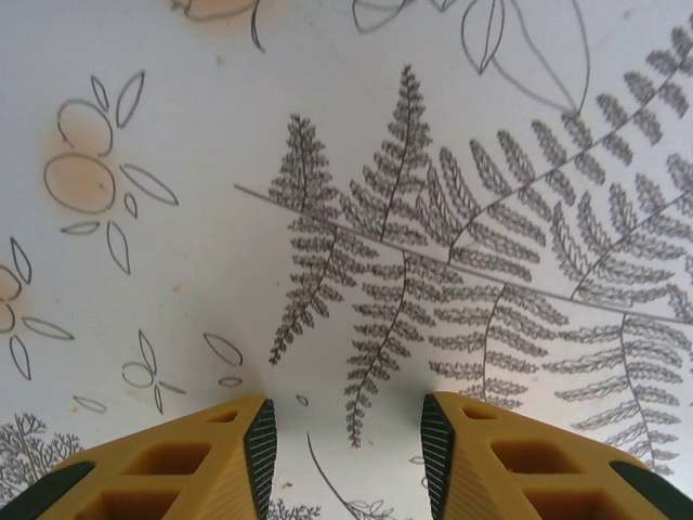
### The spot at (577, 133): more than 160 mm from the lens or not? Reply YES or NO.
NO

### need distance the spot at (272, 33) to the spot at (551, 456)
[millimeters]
Close to 80 mm.

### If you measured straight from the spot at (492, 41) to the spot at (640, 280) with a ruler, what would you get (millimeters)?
That's roughly 52 mm.

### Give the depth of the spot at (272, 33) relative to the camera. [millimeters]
Estimated at 66 mm.

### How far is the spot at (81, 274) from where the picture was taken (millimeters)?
That's 83 mm.

